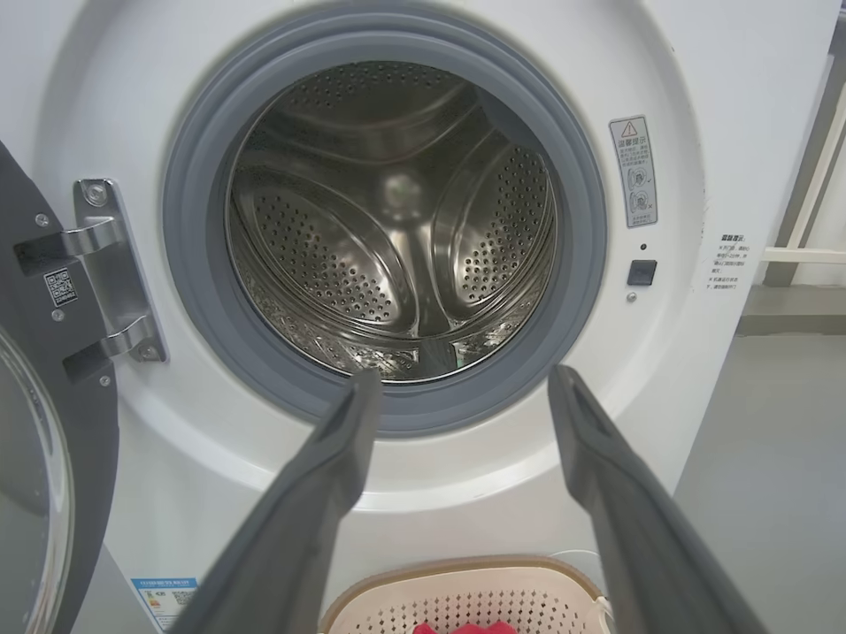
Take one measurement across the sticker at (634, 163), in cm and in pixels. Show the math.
Physical size ≈ 8.1 cm
Endpoints: (626, 118), (646, 226)
Size in pixels = √((646 - 626)² + (226 - 118)²) = 110 px
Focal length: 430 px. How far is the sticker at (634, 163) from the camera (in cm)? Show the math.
Depth = focal length · physical size / size in pixels = 430 · 8.1 / 110 = 31.7 cm
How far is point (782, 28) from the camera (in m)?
0.263
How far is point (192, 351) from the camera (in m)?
0.329
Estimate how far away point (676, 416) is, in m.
0.396
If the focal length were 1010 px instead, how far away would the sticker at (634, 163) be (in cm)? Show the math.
Depth = focal length · physical size / size in pixels = 1010 · 8.1 / 110 = 74.4 cm
